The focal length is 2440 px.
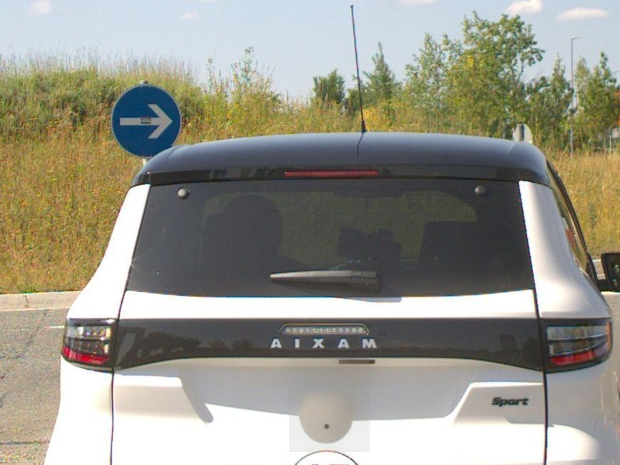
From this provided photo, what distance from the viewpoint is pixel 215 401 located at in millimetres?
5993

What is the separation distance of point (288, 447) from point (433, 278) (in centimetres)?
55

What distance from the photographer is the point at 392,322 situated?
5914mm

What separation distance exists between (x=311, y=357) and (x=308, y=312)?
0.13 m

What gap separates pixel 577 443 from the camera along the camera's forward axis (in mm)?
5918

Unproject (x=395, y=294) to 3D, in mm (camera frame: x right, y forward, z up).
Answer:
(207, 5948, -151)

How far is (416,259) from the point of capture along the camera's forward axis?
599cm

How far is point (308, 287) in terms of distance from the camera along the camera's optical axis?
235 inches

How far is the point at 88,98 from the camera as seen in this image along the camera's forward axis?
87.0 ft

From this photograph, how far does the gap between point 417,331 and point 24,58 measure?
21372mm

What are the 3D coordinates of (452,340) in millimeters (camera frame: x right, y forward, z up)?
(341, 5881, -258)

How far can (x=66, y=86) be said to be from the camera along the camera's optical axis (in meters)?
26.9

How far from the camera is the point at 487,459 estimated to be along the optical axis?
589 centimetres

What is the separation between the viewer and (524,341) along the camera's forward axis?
587 cm

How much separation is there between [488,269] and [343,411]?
0.49 metres

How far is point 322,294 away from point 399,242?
0.85ft

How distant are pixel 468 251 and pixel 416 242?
5.2 inches

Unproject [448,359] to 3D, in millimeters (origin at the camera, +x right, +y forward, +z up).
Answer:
(336, 5951, -305)
